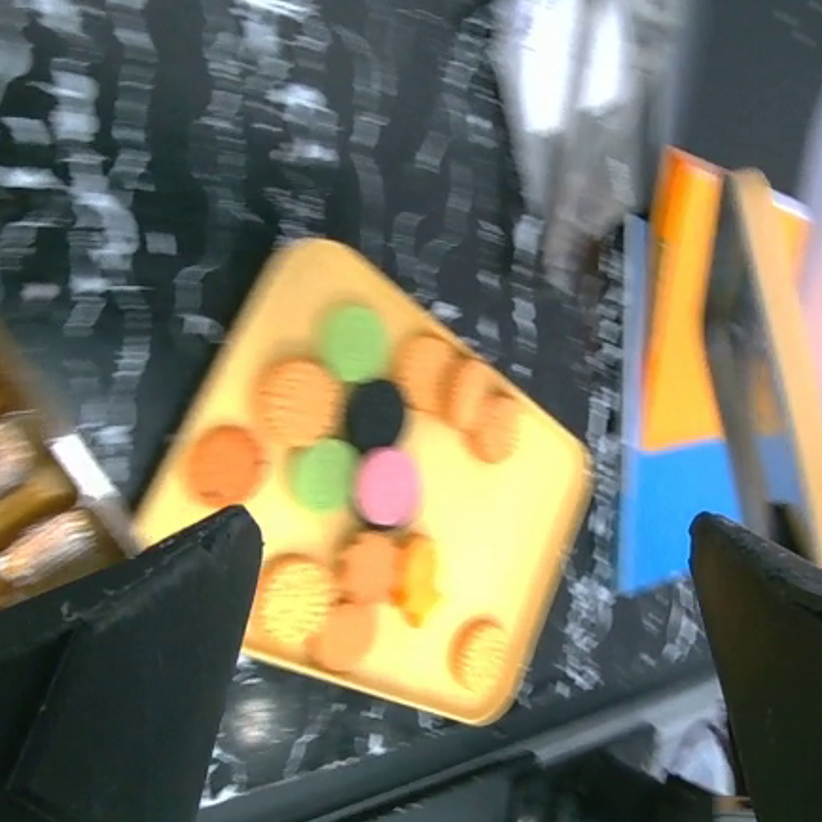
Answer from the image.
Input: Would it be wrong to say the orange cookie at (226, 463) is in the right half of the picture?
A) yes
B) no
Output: A
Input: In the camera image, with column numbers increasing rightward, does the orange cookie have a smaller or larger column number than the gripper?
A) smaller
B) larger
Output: A
